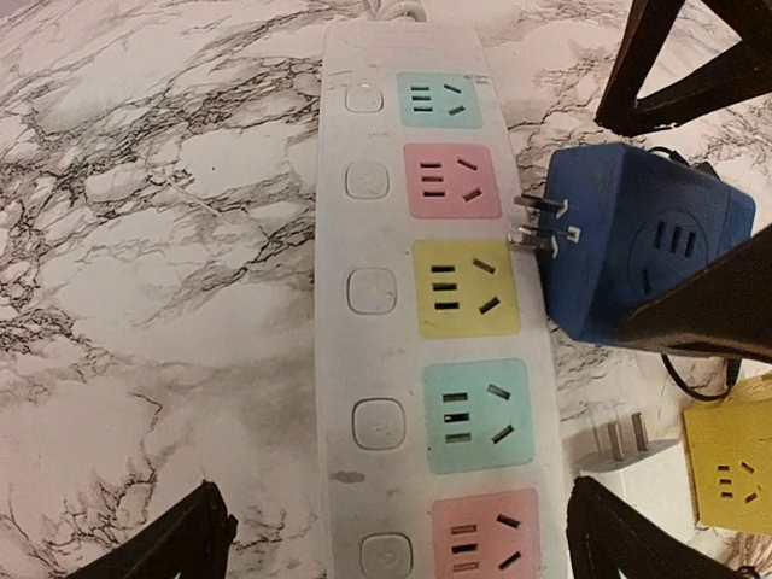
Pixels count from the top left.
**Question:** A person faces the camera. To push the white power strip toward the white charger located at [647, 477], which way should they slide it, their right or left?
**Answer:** left

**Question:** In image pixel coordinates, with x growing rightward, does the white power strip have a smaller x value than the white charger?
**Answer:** yes

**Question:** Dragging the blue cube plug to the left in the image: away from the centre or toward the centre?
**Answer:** toward the centre

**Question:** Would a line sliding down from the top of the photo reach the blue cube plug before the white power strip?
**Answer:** yes

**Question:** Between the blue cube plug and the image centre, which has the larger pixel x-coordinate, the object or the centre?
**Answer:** the object

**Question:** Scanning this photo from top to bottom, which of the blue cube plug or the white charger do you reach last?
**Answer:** the white charger

